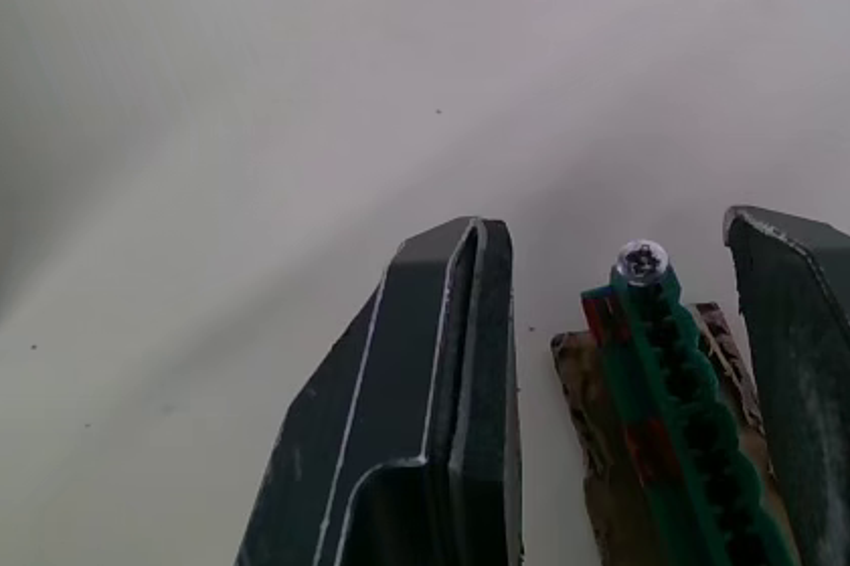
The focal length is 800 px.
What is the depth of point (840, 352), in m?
0.07
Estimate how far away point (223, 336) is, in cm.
12.7
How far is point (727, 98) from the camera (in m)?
0.15
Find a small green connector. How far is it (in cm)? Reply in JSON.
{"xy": [725, 546], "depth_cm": 9.1}
